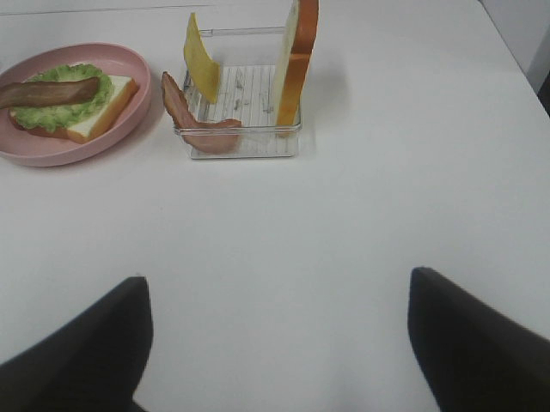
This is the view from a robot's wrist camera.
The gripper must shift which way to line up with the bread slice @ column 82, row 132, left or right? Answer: left
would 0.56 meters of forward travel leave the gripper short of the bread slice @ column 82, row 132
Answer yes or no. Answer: No
